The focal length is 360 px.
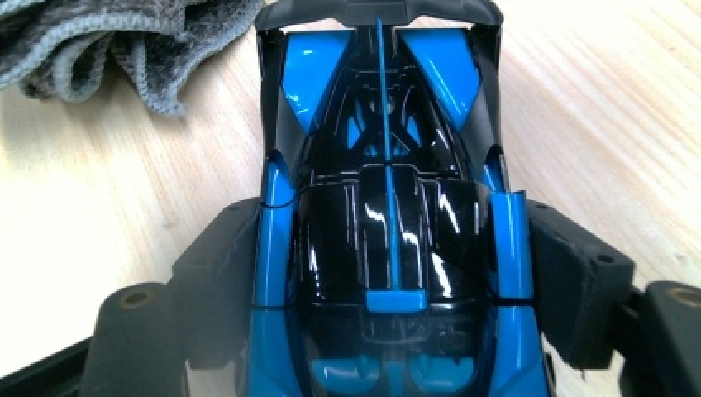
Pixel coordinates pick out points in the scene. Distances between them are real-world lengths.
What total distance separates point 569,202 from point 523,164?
0.063 ft

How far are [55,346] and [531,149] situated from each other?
16.7 centimetres

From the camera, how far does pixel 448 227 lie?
7.4 centimetres

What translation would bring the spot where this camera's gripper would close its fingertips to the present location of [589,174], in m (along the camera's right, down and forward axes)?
(0.073, -0.015, 0.009)

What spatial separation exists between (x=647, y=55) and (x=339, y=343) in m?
0.16

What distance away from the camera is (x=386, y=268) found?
0.07 meters

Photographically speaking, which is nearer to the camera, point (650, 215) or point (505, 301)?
point (505, 301)

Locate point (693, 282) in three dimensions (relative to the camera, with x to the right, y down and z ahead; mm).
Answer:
(103, 25, 107)

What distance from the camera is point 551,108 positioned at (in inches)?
5.19

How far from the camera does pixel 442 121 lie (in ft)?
0.27

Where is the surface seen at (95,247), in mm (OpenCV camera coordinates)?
(-86, 17, 120)

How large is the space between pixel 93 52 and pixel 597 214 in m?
0.18

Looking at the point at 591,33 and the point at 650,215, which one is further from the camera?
the point at 591,33

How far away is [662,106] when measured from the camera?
0.426 feet

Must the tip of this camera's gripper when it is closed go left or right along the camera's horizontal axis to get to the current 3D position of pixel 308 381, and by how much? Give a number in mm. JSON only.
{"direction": "left", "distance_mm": 17}

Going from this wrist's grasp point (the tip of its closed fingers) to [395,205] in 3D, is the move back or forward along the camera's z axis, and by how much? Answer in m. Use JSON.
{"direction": "back", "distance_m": 0.038}

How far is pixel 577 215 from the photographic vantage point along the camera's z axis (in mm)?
116

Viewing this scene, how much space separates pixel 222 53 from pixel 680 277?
0.18 m

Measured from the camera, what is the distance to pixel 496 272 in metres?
0.07

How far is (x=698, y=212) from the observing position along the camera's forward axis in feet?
0.38

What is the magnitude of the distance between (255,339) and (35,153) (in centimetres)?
12.7

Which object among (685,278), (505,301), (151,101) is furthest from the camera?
(151,101)

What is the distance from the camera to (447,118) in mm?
81

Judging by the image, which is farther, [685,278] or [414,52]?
[685,278]

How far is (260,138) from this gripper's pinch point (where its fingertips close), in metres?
0.06

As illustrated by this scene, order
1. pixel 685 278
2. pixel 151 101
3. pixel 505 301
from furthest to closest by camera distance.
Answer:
pixel 151 101 > pixel 685 278 > pixel 505 301

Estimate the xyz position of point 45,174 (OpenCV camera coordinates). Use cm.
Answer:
(-11.2, -0.9, 13.2)
